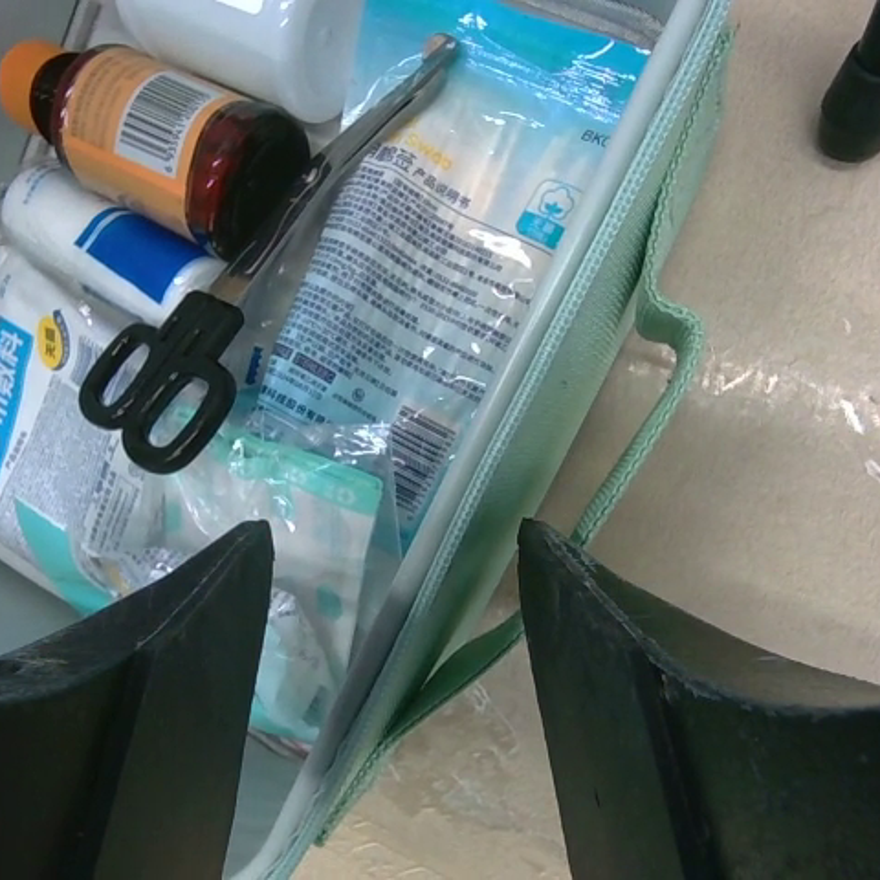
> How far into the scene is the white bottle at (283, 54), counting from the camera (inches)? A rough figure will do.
7 in
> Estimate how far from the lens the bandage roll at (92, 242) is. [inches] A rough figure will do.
9 in
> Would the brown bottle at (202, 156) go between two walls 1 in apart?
No
